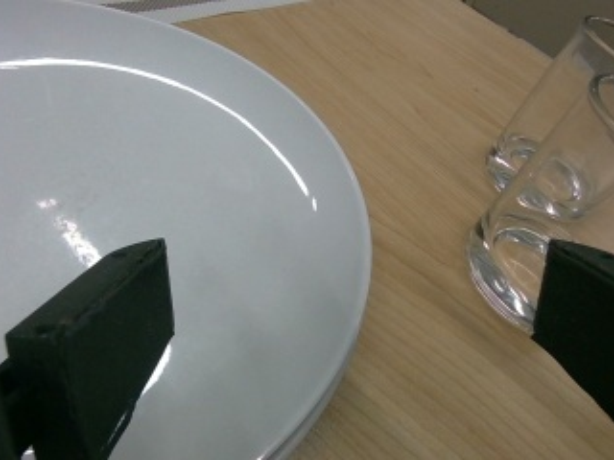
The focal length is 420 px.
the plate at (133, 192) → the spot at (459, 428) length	5.6 in
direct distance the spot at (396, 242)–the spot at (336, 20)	8.1 in
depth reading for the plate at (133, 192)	6.1 in
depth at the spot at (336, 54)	10.9 in
